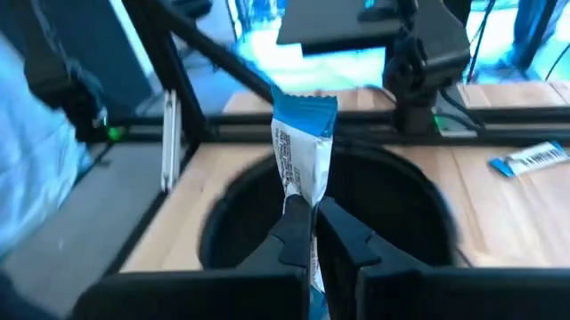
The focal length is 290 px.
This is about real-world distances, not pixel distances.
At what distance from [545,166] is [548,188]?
0.040m

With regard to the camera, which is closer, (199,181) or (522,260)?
(522,260)

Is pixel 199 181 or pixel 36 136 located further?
pixel 36 136

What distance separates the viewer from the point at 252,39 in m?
3.071

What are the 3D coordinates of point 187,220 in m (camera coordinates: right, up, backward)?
(-0.143, -0.082, -0.400)

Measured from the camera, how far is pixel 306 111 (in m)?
0.103

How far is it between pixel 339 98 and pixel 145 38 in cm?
34.9

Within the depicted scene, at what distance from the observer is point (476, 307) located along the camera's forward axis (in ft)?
0.120

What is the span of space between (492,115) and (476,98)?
65 mm

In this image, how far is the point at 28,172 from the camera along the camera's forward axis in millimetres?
1695

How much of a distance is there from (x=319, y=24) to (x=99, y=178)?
73.31 inches

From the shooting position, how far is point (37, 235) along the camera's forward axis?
161.3cm

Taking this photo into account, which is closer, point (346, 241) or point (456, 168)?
point (346, 241)

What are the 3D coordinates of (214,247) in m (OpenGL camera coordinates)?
(-0.057, -0.065, -0.216)

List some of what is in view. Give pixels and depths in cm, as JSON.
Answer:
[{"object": "black pail", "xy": [387, 200], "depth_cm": 25.9}, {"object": "blue-and-white candy", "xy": [301, 146], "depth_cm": 9.9}]

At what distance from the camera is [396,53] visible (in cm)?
36.9

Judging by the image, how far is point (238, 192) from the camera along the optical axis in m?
0.252

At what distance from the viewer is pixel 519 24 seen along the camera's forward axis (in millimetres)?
2161
